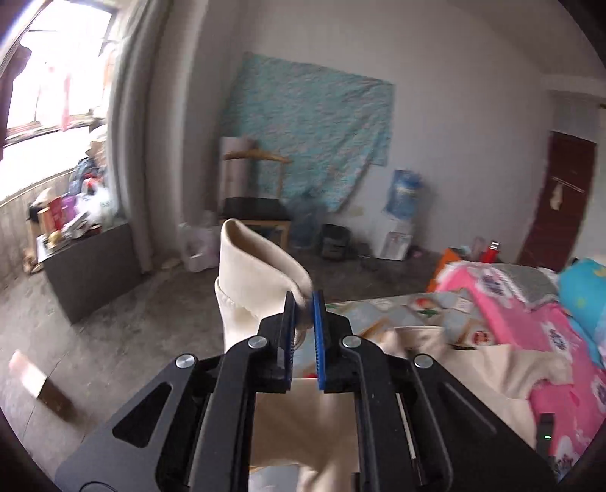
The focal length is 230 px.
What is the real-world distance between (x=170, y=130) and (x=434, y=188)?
2163mm

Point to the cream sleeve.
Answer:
[258,265]

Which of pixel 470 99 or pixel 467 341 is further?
pixel 470 99

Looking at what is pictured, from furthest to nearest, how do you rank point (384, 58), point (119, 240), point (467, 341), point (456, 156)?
1. point (456, 156)
2. point (384, 58)
3. point (119, 240)
4. point (467, 341)

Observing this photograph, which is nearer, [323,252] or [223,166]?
[223,166]

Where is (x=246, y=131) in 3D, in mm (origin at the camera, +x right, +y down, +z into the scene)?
(-460, -869, 1662)

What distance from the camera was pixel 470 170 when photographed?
1.778 metres

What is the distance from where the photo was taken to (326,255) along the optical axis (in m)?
1.740

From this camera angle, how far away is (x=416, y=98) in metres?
1.515

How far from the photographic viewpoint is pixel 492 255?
0.932m

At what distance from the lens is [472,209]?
1.950 meters

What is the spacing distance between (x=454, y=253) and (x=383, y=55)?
160.1 cm

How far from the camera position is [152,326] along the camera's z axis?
902 mm

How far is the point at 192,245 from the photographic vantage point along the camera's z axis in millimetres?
1372

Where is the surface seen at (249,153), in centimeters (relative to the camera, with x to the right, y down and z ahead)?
(-36.3, -57.6, 143.3)

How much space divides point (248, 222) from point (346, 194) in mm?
956

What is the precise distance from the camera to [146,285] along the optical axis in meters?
1.135

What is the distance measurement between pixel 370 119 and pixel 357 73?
404 millimetres
